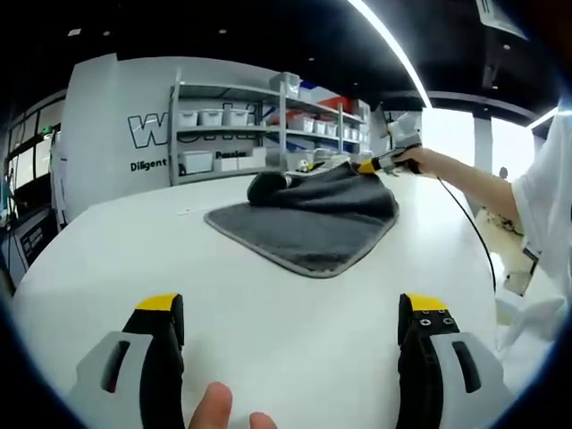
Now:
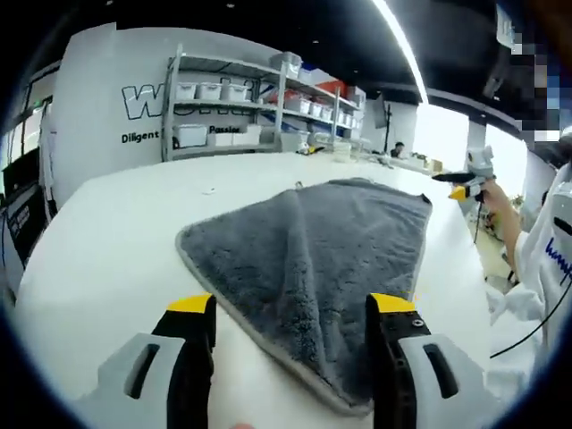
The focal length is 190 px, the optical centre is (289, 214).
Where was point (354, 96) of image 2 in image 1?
[358, 109]
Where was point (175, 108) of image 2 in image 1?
[179, 136]
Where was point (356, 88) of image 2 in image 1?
[359, 102]
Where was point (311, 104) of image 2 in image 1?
[314, 122]
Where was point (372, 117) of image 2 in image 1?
[376, 128]
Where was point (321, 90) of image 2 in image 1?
[323, 107]
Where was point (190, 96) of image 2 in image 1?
[193, 123]
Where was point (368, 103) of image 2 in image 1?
[372, 115]
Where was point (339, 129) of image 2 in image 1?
[346, 144]
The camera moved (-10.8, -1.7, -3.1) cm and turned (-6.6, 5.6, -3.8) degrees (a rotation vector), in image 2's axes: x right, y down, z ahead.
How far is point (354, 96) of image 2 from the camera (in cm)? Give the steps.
Same point in image 1: (358, 109)
Lens distortion: too large to triangulate
Estimated depth ≈ 419.7 cm
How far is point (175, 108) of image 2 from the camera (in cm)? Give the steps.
Same point in image 1: (179, 136)
Lens distortion: too large to triangulate
Estimated depth ≈ 186.7 cm
